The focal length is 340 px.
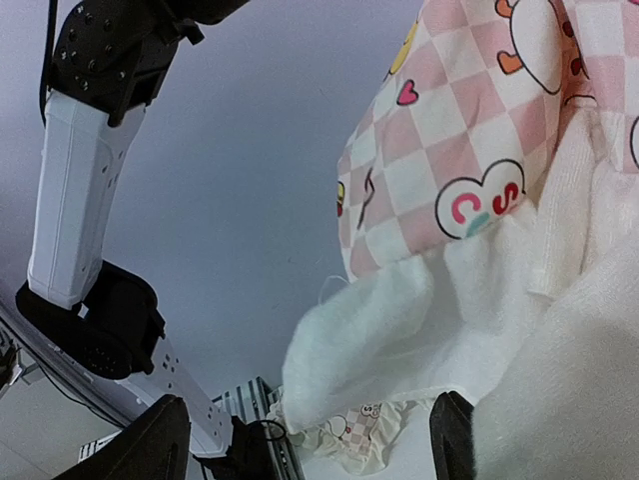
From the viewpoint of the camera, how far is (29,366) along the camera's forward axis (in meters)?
0.48

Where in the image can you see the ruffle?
[399,330]

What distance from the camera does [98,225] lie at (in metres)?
0.23

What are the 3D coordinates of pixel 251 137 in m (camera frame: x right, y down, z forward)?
(-0.086, -0.144, 0.459)

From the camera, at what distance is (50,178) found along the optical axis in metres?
0.19

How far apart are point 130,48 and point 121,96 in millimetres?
28

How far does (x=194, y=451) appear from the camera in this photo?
37.5cm

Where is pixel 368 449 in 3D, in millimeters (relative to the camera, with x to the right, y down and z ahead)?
(84, 310, 441)

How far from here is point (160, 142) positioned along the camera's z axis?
424 millimetres

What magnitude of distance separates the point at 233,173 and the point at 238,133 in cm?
5.7

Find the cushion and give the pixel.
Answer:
(469, 130)

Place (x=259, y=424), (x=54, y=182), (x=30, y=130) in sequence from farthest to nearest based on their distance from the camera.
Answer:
(x=259, y=424), (x=30, y=130), (x=54, y=182)

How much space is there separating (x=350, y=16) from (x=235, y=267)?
1.386 ft

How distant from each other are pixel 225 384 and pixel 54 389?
38.7 cm

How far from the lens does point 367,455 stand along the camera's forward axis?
1.428 feet

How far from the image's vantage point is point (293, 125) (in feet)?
1.54

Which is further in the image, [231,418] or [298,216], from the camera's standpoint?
[298,216]

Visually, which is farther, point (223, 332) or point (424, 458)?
point (223, 332)

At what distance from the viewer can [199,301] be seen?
0.54 m
